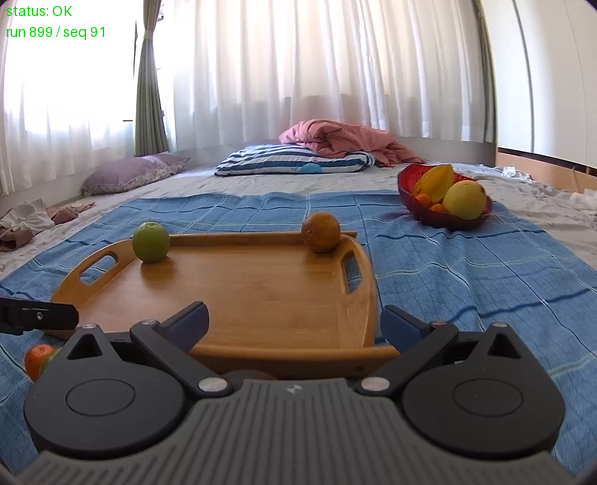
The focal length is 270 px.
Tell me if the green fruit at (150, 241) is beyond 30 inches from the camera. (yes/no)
no
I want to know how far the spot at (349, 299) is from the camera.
9.7 inches
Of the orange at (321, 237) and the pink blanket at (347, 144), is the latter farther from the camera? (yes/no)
yes
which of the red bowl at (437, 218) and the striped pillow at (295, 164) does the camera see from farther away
the striped pillow
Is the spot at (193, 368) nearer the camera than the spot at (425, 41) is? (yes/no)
yes
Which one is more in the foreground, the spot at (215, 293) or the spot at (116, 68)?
the spot at (215, 293)
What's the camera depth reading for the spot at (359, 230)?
18.1 inches
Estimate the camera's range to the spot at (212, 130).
66.2 inches
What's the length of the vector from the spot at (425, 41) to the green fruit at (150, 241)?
74.1 inches
